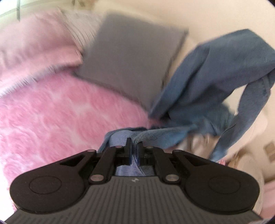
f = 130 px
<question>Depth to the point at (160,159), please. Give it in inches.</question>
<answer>3.2 inches</answer>
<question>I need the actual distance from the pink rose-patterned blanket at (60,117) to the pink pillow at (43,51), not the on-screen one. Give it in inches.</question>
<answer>10.6 inches</answer>
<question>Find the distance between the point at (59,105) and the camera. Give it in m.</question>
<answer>0.428 metres</answer>
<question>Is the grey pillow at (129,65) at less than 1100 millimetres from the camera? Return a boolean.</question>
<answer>true</answer>
